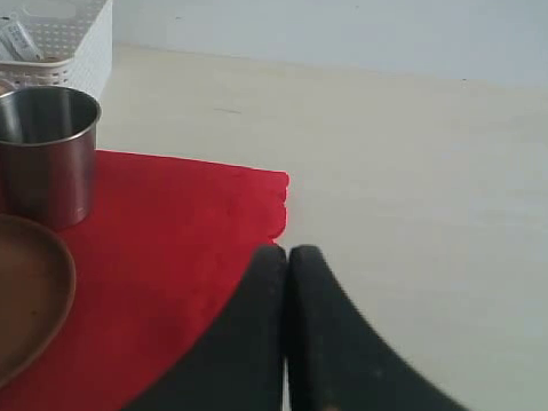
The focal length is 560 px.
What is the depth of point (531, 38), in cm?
66.6
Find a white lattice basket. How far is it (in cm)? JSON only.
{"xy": [65, 15], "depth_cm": 62.0}
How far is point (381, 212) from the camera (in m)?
0.461
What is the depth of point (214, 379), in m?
0.070
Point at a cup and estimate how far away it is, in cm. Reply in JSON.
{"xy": [38, 129], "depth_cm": 41.4}
